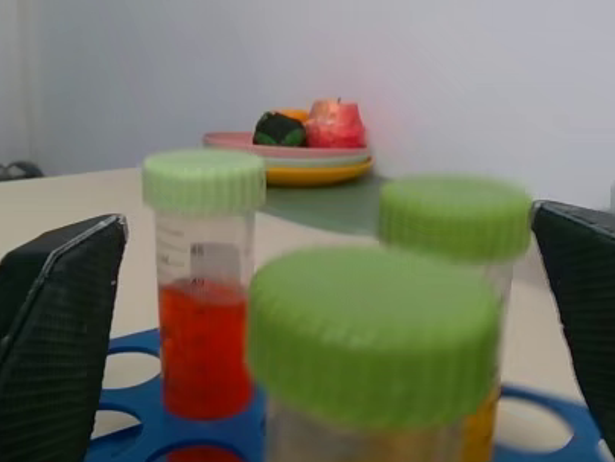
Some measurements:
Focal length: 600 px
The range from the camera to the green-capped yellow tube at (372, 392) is 0.068 m.
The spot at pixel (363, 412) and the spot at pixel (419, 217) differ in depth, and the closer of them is the spot at pixel (363, 412).
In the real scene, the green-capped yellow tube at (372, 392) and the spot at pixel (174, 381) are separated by 0.117 m, point to point.
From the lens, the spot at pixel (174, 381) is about 0.173 m away.
